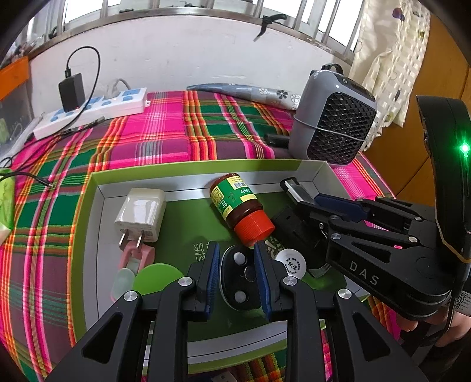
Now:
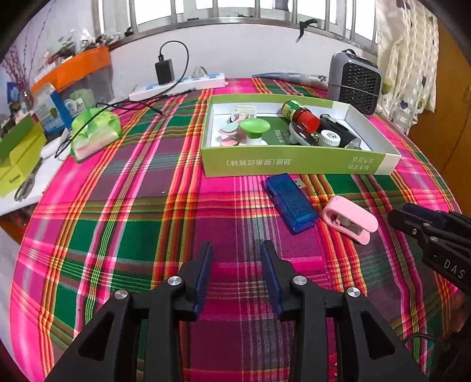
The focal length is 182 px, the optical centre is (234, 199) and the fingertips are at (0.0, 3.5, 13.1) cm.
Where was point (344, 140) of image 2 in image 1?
[313, 266]
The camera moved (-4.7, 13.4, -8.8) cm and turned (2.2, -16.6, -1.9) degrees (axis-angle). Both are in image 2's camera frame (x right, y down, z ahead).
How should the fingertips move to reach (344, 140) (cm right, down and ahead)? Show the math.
Same point in image 1: (313, 266)
Lens distortion: too large to triangulate
Depth by eye ~ 19.2 cm
Right of the camera ~ 14.0 cm
Down from the camera ~ -7.5 cm
From the fingertips = (right, down, depth) - fingertips = (14.0, -7.5, 19.2) - (0.0, 3.5, 13.1) = (14.0, -11.0, 6.1) cm
Between the fingers? no
